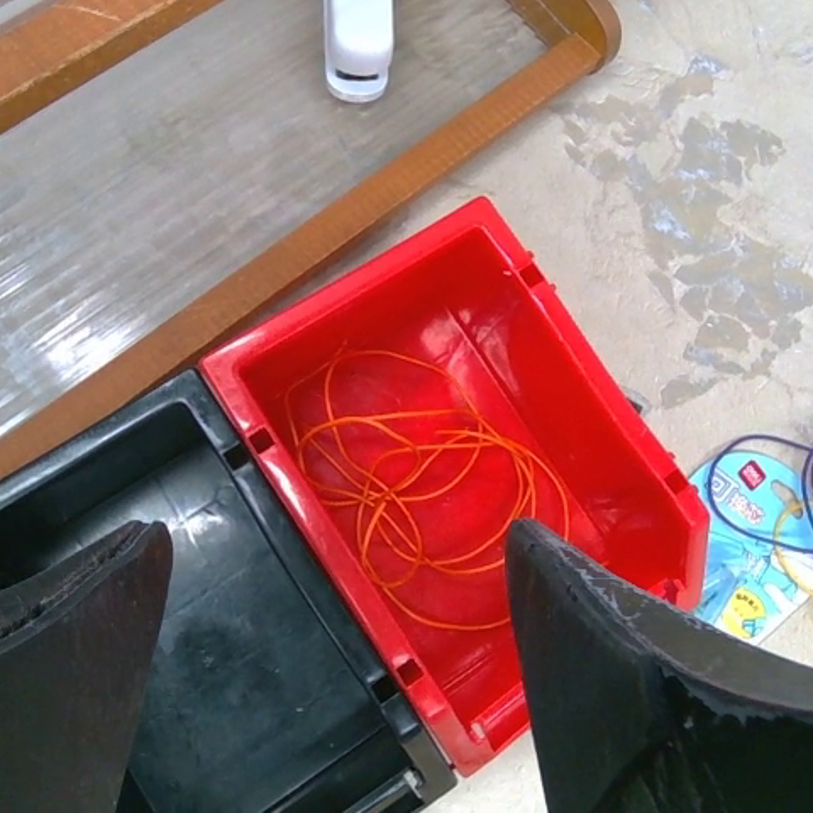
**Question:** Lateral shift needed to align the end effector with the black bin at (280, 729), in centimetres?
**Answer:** 3.1 cm to the left

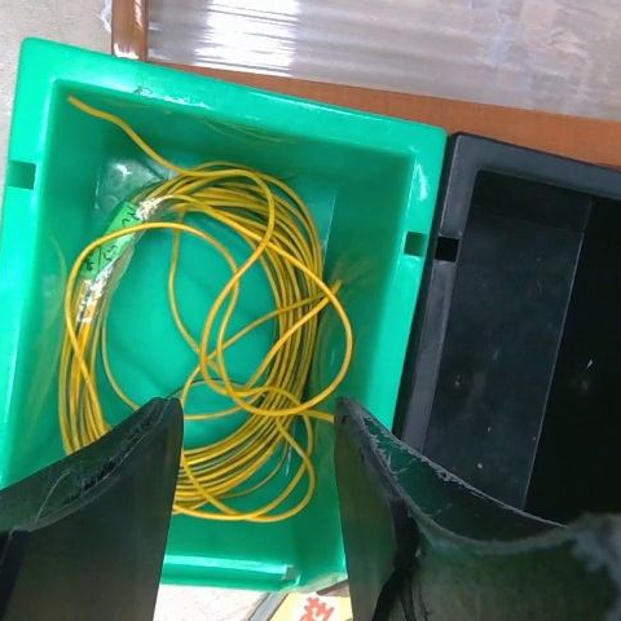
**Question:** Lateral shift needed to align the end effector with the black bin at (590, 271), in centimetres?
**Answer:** 14.7 cm to the right

